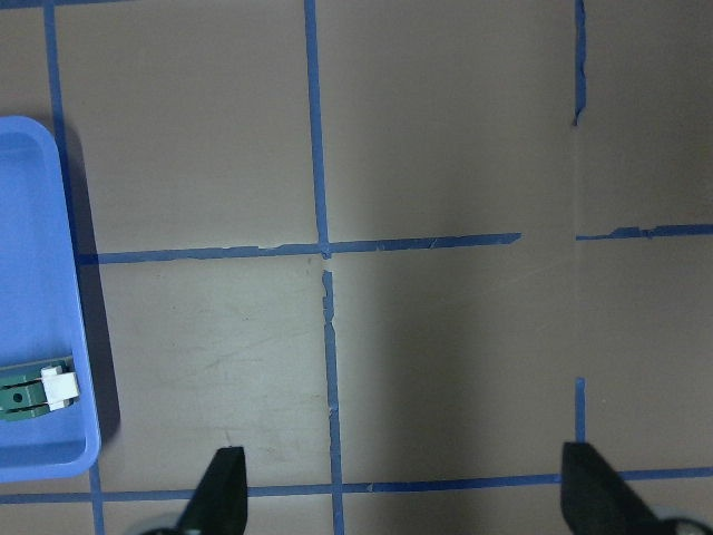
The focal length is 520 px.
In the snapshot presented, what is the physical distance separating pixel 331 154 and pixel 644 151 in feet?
0.949

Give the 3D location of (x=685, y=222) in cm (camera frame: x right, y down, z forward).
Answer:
(30.6, -4.4, 48.3)

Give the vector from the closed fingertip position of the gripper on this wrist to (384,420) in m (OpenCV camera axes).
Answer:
(0.012, 0.090, 0.344)

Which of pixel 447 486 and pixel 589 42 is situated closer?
pixel 589 42

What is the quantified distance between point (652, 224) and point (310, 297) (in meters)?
0.329

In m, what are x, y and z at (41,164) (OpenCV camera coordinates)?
(-0.295, -0.098, 0.479)

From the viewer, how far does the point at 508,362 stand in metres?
0.498

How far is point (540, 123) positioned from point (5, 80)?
1.626ft

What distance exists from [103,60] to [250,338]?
11.38 inches

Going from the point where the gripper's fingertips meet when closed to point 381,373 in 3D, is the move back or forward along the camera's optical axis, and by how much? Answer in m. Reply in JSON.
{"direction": "forward", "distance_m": 0.339}

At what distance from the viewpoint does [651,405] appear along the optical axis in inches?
19.73

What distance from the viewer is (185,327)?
496mm

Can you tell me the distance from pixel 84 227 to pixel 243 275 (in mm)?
156

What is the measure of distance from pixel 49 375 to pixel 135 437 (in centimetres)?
10.2

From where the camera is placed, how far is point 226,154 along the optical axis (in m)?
0.479

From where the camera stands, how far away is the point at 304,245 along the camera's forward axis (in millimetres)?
487

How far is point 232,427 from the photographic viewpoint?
0.506 meters

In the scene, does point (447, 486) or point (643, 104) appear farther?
point (447, 486)

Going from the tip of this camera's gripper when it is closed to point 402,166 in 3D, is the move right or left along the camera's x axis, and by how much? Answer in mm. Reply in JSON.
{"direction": "right", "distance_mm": 28}

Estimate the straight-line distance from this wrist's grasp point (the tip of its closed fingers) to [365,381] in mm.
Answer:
344

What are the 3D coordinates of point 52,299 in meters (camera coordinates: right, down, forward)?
(-0.292, 0.028, 0.491)

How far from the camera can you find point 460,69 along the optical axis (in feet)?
1.544

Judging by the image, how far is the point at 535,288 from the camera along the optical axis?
490mm

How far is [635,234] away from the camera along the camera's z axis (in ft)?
1.590
